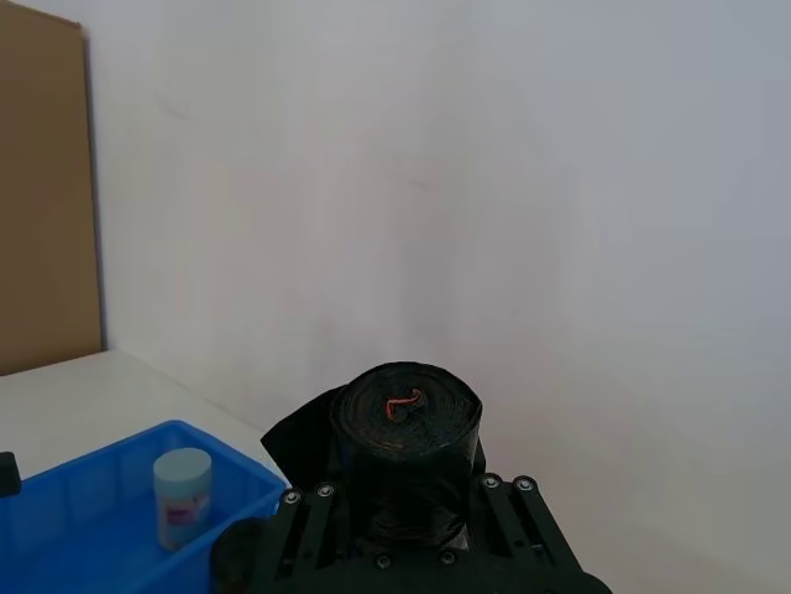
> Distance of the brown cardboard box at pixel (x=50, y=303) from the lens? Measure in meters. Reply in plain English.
I'd estimate 0.751 m.
